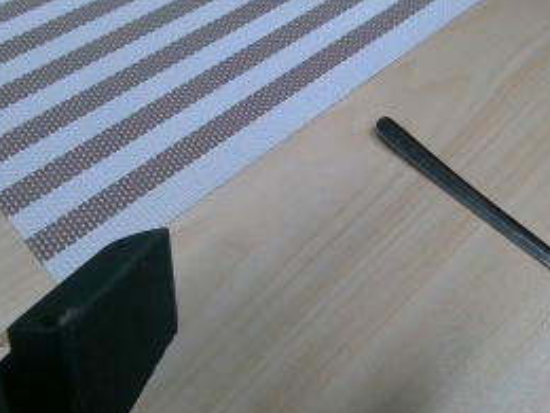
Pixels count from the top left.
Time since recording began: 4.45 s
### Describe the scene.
A woven mat with brown and white stripes lies on a light wood surface. A thin, dark handle with a rounded end comes in from the right. A black, blocky gripper finger is at the lower left.

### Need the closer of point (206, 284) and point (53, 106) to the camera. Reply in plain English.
For point (206, 284) versus point (53, 106), closer to the camera is point (206, 284).

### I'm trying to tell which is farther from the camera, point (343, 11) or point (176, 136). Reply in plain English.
Of the two, point (343, 11) and point (176, 136), the farther is point (343, 11).

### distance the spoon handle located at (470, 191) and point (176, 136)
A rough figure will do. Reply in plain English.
distance from the spoon handle located at (470, 191) to point (176, 136) is roughly 11 centimetres

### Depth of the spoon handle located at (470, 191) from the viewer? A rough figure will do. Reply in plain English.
The picture puts the spoon handle located at (470, 191) at a depth of 16 centimetres.

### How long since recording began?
4.45 seconds

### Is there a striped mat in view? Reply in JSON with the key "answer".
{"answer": "yes"}

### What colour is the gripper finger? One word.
Black

